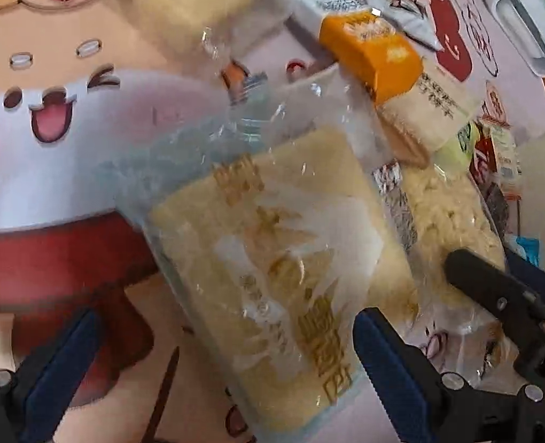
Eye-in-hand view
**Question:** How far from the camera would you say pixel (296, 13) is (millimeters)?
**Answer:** Estimated at 131 mm.

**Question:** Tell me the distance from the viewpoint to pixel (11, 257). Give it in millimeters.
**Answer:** Maybe 92 mm.

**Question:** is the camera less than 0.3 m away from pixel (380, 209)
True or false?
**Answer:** true

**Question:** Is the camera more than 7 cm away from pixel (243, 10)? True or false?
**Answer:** true

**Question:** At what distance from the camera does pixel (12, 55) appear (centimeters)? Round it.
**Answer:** 9 cm or so.

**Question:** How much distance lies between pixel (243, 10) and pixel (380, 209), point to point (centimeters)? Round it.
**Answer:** It's about 10 cm.

